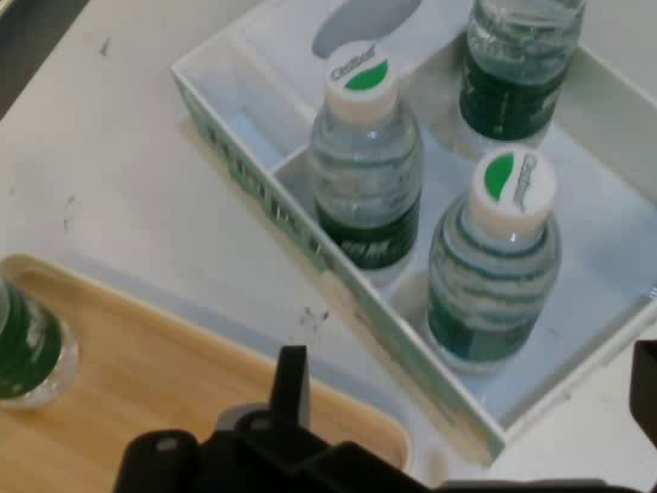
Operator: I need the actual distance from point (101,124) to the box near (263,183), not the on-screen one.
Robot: 17.8 cm.
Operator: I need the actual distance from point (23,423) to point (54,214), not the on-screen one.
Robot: 14.8 cm.
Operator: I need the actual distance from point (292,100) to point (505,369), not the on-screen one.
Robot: 20.9 cm.
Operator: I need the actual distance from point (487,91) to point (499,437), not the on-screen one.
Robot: 19.6 cm.
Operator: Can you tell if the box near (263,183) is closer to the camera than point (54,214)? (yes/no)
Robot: Yes.
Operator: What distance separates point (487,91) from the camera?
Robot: 42.7 cm.
